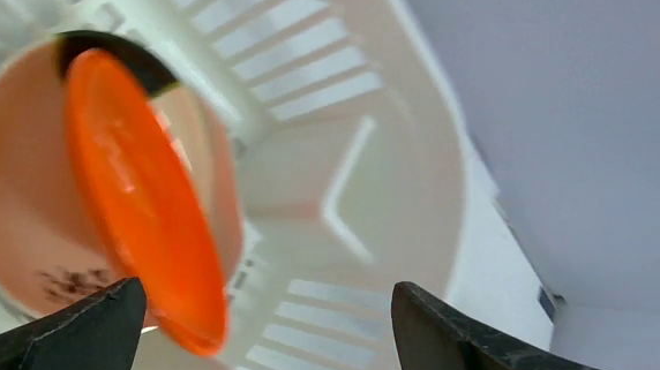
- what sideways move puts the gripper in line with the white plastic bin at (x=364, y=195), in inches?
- Right: 2.6in
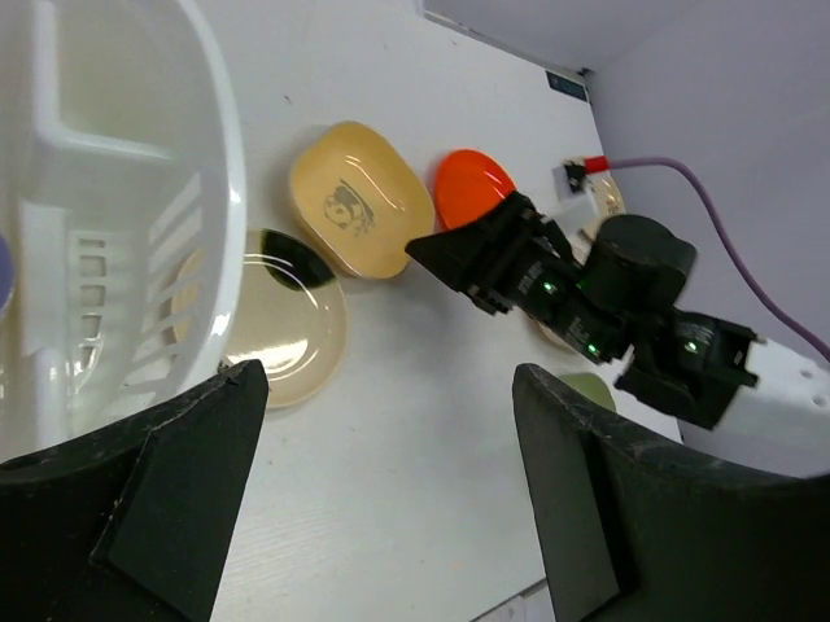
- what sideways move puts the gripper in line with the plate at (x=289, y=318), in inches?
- Left: 3.8in
